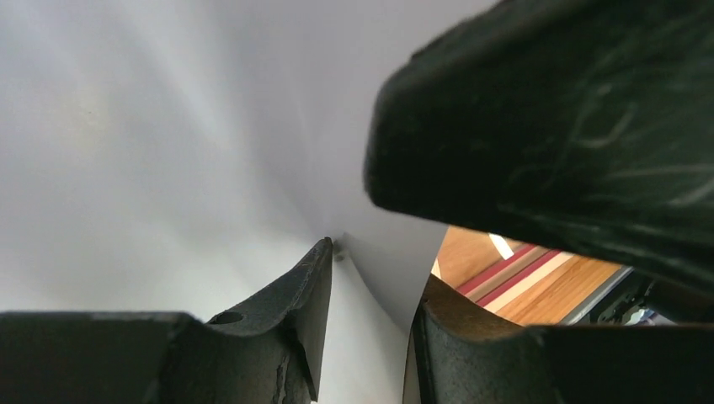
1. The sheet near [168, 126]: less than 5 cm from camera?
No.
2. What distance is point [439, 284] from the camera at, in centimetres?
9.9 cm.
3. Find the depth of point [161, 231]. (in centimetres)
13.7 cm.
4. Depth check: which is nearer the camera, point [412, 300] or point [477, 241]?
Point [412, 300].
